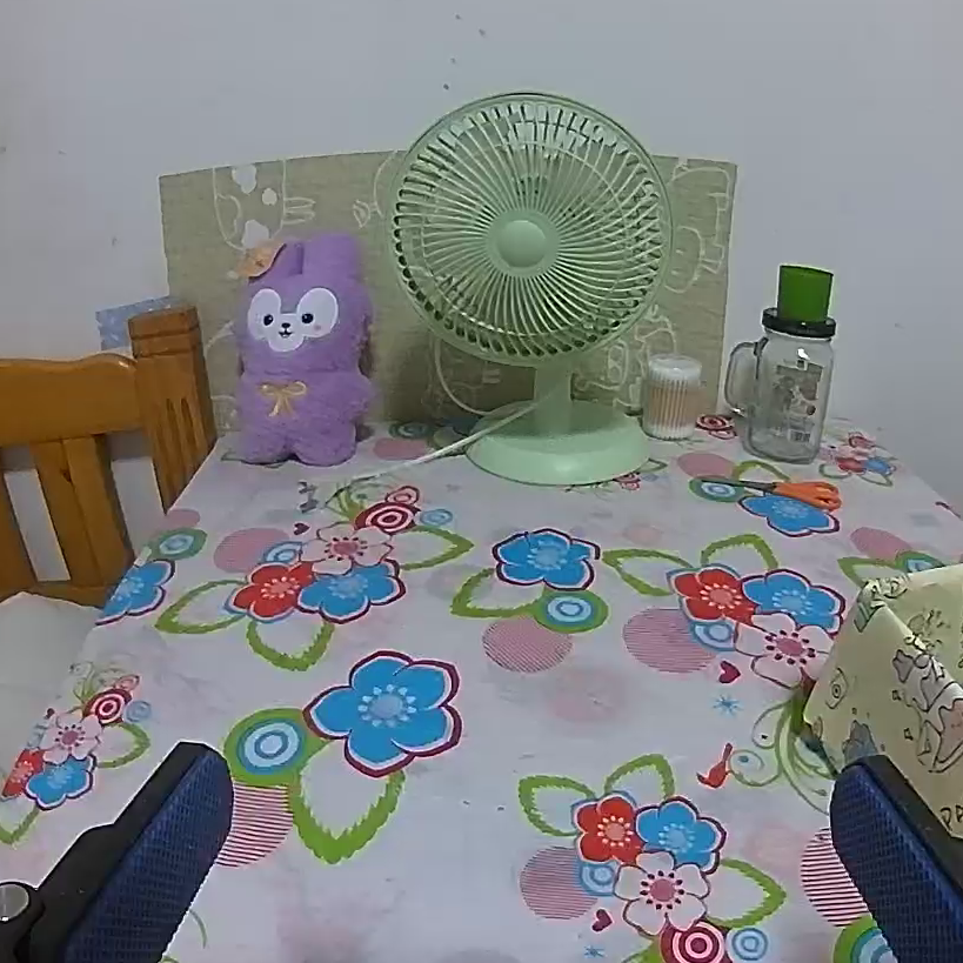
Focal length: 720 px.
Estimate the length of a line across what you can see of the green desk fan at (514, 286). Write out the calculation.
True size ≈ 19.2 cm
Edge pixels: (398, 274), (648, 300)
Size in the image = sqrt((648 - 398)^2 + (300 - 274)^2) = 251 px
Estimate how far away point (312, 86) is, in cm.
57.9
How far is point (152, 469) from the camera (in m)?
0.740
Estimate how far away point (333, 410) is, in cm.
63.9
